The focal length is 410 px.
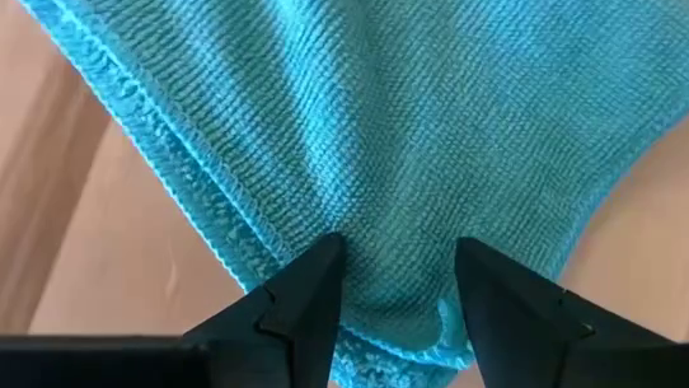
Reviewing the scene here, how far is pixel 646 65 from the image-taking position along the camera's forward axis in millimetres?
115

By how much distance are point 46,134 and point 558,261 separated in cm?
13.4

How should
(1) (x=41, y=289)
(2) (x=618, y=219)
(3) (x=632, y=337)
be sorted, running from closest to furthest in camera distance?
(3) (x=632, y=337) → (1) (x=41, y=289) → (2) (x=618, y=219)

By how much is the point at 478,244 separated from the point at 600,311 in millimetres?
34

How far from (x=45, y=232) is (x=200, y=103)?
0.149 feet

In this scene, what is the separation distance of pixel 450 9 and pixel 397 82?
2.7 cm

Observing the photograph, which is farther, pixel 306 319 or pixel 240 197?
pixel 240 197

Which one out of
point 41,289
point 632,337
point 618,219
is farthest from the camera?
point 618,219

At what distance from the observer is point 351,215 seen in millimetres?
106

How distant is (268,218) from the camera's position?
103 millimetres

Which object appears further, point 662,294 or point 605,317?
point 662,294

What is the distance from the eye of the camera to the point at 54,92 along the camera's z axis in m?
0.100

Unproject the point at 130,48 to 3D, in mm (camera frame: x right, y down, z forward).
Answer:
(-51, -35, 100)

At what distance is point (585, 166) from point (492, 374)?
0.067 m

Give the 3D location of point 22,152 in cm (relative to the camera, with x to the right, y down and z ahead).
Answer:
(-7.3, -1.0, 9.7)

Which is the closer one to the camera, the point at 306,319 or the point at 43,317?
the point at 306,319

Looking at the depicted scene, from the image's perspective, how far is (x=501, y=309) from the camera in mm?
78

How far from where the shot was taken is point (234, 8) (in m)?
0.105

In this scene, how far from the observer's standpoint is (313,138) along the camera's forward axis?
10.6 cm

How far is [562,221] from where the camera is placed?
4.45 inches

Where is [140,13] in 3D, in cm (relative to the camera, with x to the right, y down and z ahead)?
(-5.0, -4.4, 10.2)

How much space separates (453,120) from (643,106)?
0.059 meters

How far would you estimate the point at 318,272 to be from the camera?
82 mm
